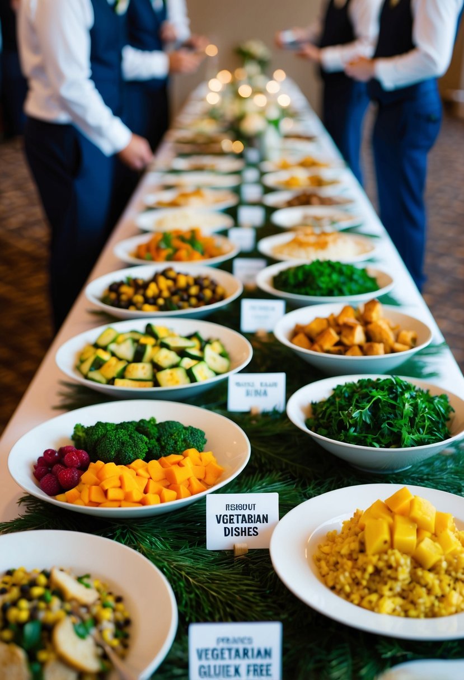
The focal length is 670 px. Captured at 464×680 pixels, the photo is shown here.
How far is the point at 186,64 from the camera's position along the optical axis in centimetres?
350

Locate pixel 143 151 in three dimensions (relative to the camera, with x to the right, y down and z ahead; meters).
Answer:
(-0.32, -0.68, 2.39)

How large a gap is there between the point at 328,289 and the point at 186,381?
49 cm

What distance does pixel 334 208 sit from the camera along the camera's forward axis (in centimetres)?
235

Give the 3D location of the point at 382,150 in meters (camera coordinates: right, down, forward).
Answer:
(0.70, -0.89, 3.10)

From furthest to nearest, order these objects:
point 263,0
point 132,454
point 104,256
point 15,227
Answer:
point 263,0 > point 15,227 > point 104,256 > point 132,454

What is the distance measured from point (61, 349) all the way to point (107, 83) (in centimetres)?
152

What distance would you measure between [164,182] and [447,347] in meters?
1.75

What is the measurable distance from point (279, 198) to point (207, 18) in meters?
6.85

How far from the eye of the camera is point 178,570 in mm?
810

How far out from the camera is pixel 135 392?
3.77 feet

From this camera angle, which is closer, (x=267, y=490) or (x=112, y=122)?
(x=267, y=490)

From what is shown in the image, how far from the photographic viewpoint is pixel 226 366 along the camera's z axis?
4.12 ft

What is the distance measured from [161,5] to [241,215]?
267 centimetres

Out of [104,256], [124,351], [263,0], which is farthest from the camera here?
[263,0]

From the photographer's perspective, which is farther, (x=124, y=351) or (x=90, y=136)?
(x=90, y=136)

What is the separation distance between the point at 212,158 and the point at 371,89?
810 millimetres

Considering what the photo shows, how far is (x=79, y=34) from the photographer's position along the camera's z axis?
80.1 inches

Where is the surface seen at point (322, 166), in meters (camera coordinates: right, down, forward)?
(0.40, -0.78, 2.98)

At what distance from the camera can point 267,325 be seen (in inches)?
58.2

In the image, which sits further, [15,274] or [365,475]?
[15,274]

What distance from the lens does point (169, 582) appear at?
2.61ft

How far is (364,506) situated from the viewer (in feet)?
2.85
